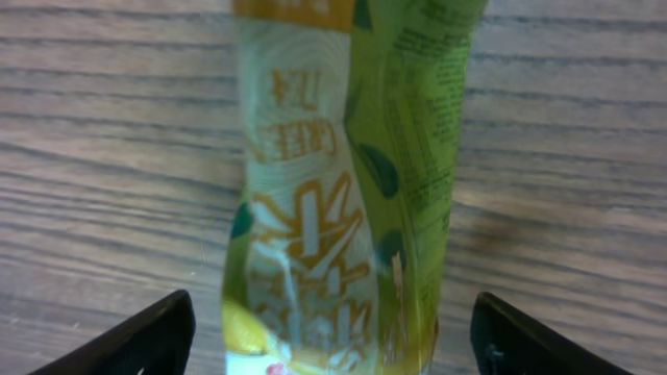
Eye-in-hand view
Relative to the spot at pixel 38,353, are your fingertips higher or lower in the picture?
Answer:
Higher
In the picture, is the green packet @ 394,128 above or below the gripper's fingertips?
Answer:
Above
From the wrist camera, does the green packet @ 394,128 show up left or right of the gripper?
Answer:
Right
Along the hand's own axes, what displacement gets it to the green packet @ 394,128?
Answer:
Right by 0.015 m / up by 0.050 m / forward by 0.007 m
